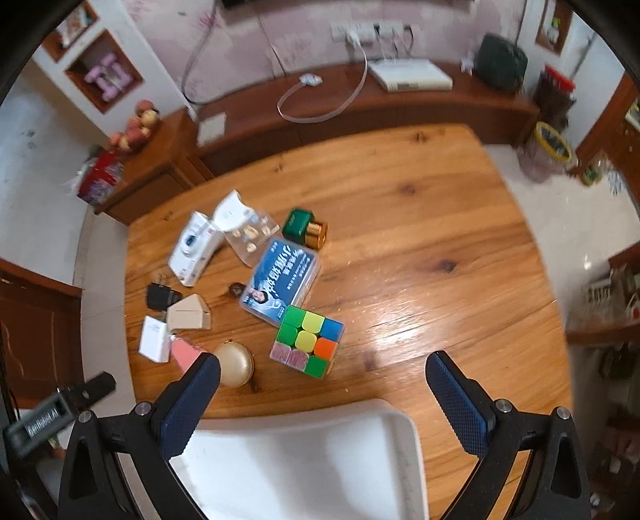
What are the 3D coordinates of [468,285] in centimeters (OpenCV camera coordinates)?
(17.1, 0.3, 25.7)

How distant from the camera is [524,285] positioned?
9.60 inches

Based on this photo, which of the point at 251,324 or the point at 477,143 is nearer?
the point at 251,324

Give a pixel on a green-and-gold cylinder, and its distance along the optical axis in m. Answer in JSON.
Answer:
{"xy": [305, 228], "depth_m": 0.264}

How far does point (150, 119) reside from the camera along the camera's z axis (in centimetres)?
63.6

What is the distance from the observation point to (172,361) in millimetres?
282

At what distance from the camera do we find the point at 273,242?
0.869 feet

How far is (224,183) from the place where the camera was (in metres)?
0.339

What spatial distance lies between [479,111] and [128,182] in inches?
59.37

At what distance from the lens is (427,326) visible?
0.830 feet

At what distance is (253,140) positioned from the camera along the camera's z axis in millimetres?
819

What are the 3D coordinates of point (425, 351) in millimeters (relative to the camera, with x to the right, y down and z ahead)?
(110, 75, 247)

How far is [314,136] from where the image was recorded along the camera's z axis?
862 mm

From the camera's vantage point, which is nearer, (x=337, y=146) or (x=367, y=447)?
(x=367, y=447)

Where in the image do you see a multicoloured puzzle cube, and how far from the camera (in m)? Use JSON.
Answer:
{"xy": [305, 340], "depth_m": 0.214}

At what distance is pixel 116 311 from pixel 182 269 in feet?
4.357

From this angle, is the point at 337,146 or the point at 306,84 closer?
the point at 337,146

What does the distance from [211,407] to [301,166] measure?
0.349m

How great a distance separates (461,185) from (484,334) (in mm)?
204
